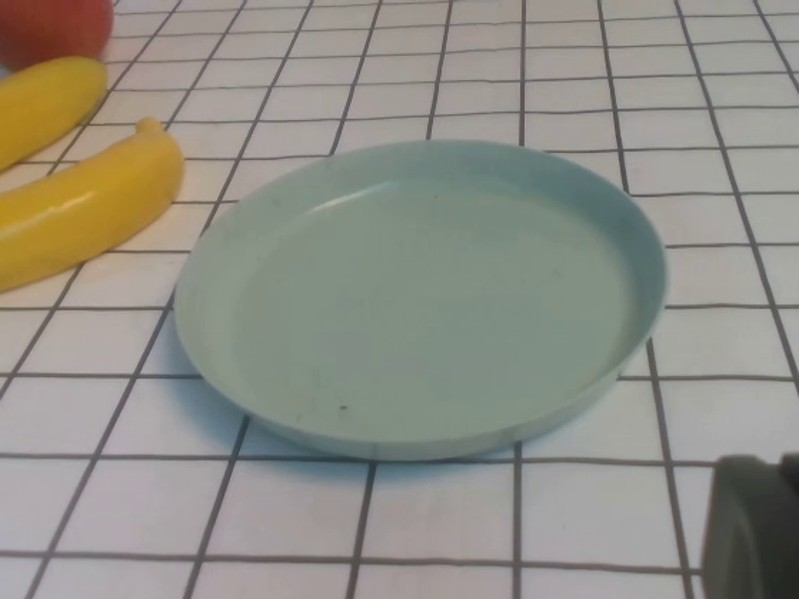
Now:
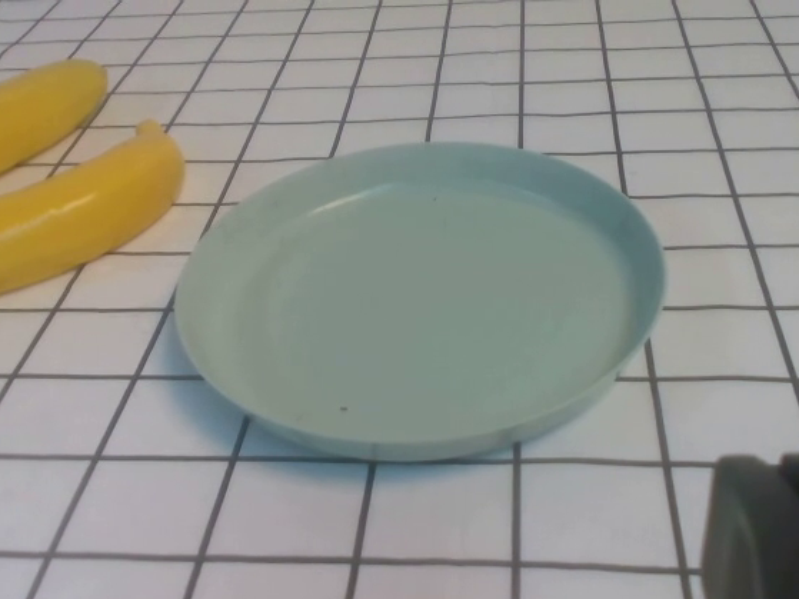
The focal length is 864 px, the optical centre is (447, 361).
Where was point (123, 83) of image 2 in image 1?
[123, 80]
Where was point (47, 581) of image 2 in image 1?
[46, 580]
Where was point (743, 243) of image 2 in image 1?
[746, 242]
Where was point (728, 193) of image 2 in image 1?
[730, 191]
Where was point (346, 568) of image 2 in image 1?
[346, 568]
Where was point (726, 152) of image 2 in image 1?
[728, 150]
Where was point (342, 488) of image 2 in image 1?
[342, 487]
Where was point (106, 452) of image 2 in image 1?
[105, 451]
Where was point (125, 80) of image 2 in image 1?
[124, 77]
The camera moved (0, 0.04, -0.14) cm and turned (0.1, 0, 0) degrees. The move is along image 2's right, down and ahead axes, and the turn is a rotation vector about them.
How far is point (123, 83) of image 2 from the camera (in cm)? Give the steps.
In image 1: (123, 80)
Lens distortion: small
Corrected for the turn = (123, 80) rotated by (-0.1, 0, 0) degrees = (123, 82)
Shift in y = 82 - 83 = -1 px, too small to triangulate
Depth by eye ~ 56.4 cm
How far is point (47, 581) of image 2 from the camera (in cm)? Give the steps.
In image 1: (46, 580)
Lens distortion: small
Corrected for the turn = (46, 580) rotated by (-0.1, 0, 0) degrees = (46, 582)
Shift in x = 46 - 47 = -1 px, too small to triangulate
Depth by eye ~ 28.4 cm
